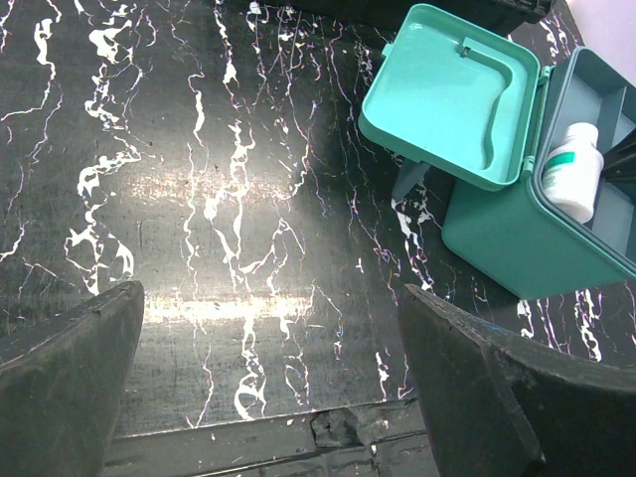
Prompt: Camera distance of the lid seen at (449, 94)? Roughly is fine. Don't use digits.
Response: forty-eight centimetres

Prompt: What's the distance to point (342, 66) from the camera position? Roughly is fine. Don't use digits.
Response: fifty-four centimetres

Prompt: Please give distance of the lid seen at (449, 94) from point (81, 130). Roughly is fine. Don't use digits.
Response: thirty-seven centimetres

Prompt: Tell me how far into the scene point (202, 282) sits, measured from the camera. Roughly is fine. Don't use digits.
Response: thirty-six centimetres

